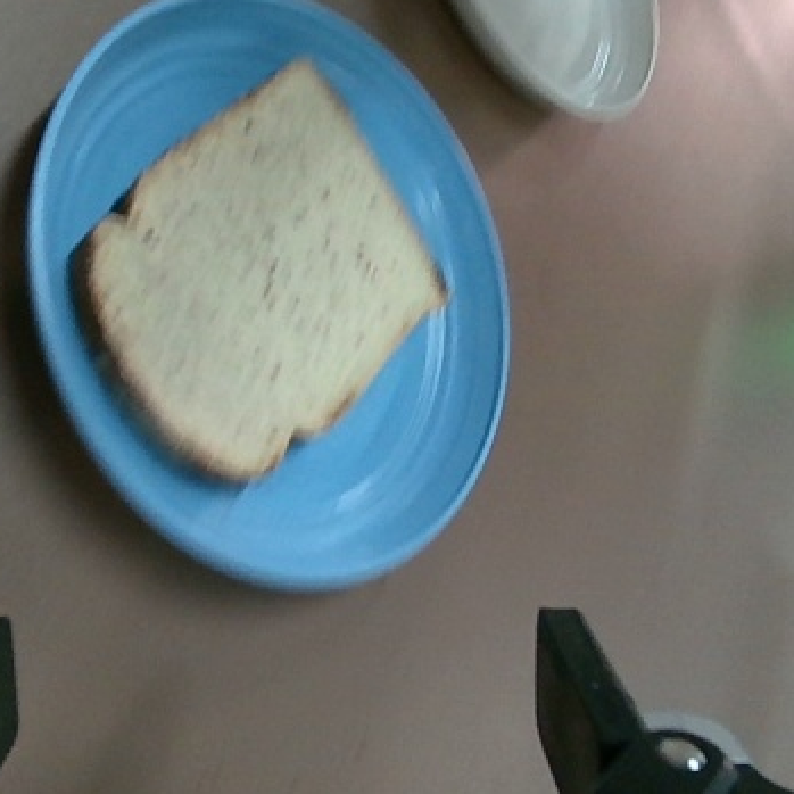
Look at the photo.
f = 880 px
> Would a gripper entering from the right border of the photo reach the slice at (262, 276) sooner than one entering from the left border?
no
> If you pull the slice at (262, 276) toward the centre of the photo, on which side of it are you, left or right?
right
